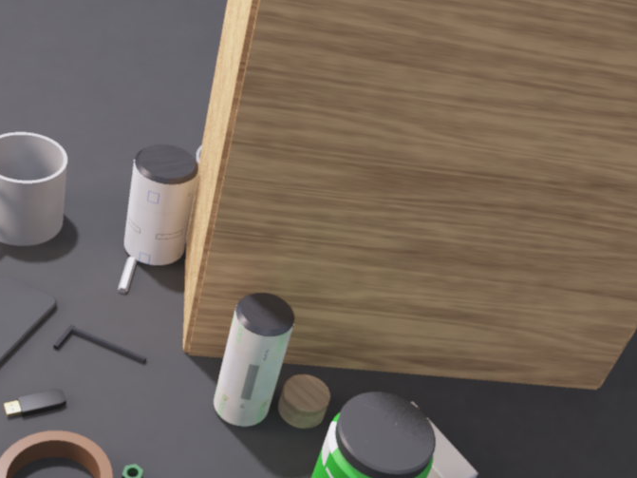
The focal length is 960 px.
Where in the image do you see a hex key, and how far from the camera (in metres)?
(98,341), 0.949 metres

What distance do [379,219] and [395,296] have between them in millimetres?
102

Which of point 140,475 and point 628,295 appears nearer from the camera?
point 140,475

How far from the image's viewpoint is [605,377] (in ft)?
3.456

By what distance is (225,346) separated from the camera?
96.4 centimetres

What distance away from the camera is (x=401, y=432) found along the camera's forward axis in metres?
0.752

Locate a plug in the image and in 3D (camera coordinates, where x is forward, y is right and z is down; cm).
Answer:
(36, 403), at (87.3, -25.5, 14.8)

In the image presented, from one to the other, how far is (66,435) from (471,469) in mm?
363

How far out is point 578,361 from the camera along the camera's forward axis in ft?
3.366

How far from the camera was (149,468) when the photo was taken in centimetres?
85.7

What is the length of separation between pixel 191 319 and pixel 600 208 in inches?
15.88

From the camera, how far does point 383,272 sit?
91.4 cm

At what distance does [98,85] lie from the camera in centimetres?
129.1

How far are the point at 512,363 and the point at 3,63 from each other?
768 millimetres

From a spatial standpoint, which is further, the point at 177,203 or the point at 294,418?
the point at 177,203

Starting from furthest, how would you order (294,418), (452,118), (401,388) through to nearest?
(401,388) > (294,418) > (452,118)

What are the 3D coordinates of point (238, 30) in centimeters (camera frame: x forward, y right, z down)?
(79.0, -6.5, -17.1)

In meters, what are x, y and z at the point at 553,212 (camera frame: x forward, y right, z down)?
(0.882, 0.217, -0.025)

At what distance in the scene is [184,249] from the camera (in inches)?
42.67
